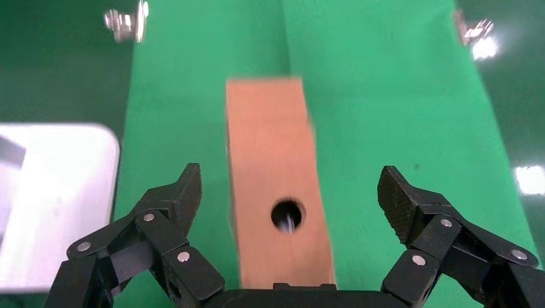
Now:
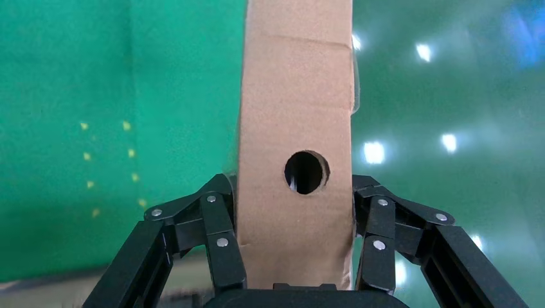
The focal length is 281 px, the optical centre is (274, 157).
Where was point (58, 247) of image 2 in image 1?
out of view
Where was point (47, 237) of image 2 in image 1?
out of view
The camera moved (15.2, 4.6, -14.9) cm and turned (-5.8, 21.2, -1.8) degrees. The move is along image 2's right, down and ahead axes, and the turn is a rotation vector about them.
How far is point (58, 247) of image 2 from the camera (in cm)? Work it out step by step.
Match in image 1: out of view, so can't triangulate
Depth ≈ 41.3 cm
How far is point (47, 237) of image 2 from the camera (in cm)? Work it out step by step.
Match in image 1: out of view, so can't triangulate
Depth ≈ 41.1 cm
